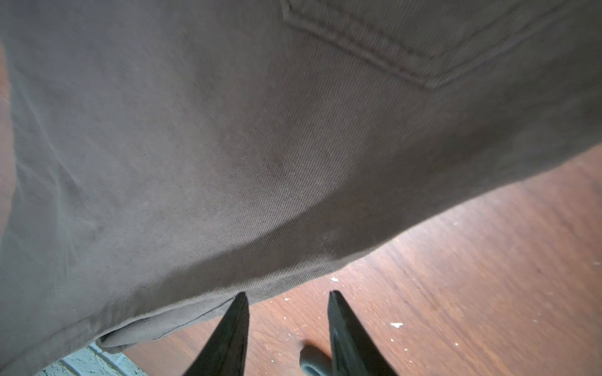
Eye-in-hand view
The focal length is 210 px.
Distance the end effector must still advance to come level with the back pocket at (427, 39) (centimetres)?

3.1

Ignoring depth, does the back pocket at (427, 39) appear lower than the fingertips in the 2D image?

no

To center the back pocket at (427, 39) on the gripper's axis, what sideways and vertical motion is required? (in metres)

right by 0.049 and up by 0.098

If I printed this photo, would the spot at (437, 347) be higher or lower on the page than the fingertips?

lower

